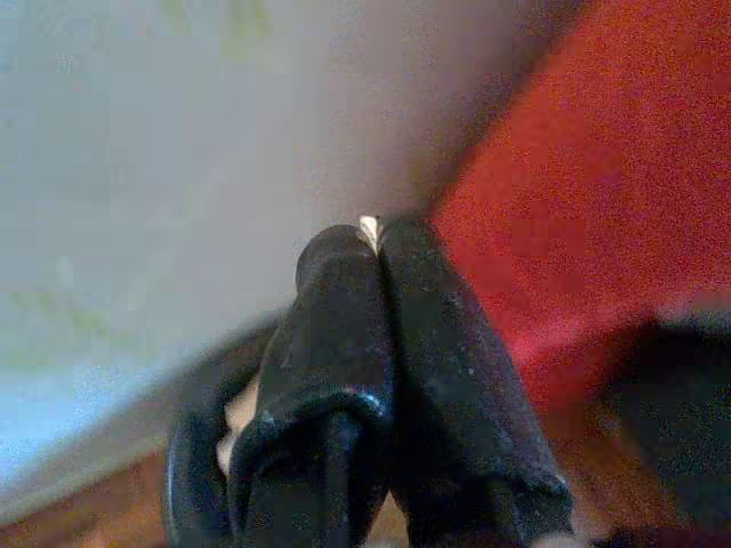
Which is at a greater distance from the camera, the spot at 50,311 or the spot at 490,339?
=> I'd go with the spot at 50,311.
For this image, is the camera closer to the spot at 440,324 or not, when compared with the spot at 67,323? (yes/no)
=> yes
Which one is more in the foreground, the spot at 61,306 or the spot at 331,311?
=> That's the spot at 331,311.
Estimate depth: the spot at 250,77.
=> About 23.4 centimeters from the camera.
